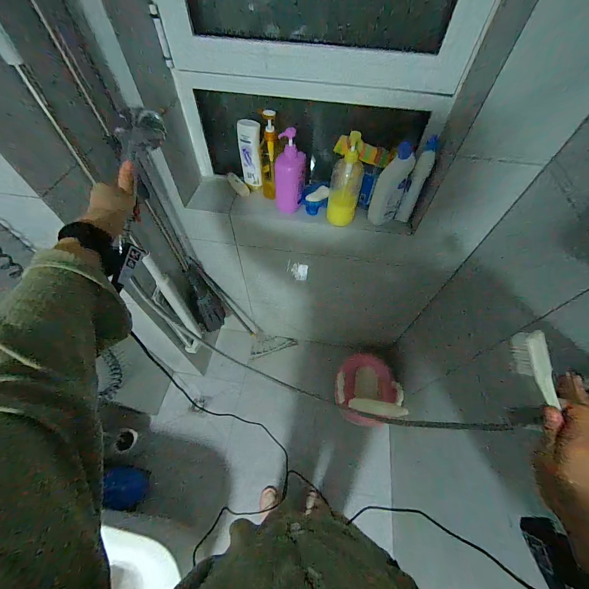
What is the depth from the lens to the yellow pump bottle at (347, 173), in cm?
78.1
